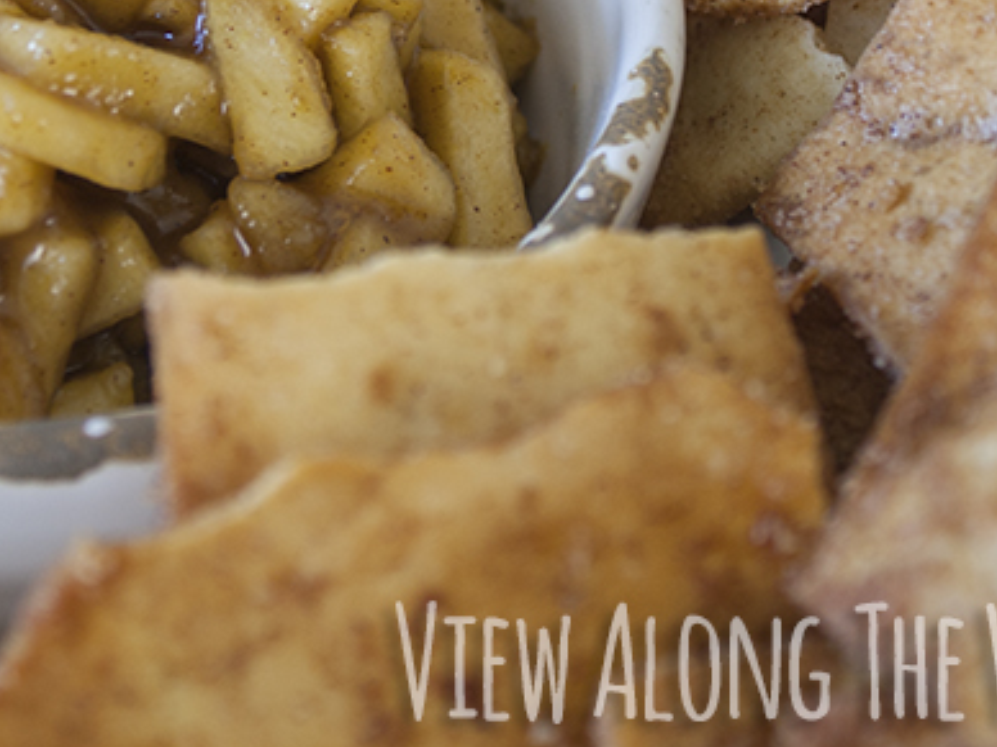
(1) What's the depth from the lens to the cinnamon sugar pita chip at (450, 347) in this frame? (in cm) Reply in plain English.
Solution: The cinnamon sugar pita chip at (450, 347) has a depth from the camera of 16.8 centimeters.
